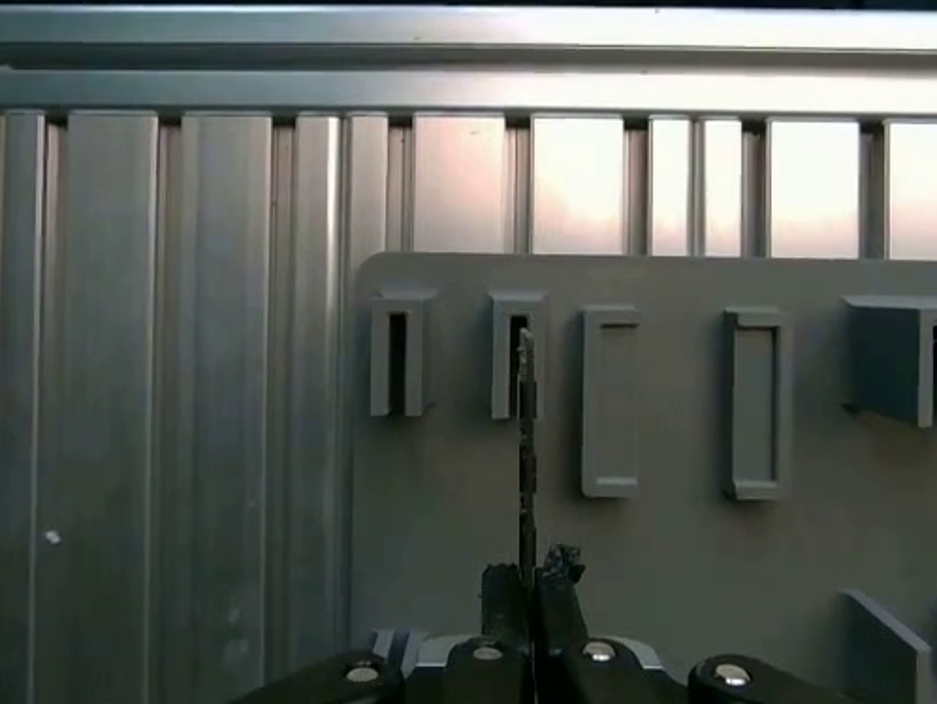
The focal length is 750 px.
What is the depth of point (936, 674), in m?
0.236
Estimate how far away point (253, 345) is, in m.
0.249
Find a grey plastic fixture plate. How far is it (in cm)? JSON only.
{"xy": [747, 511], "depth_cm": 24.0}
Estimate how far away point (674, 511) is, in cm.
24.1
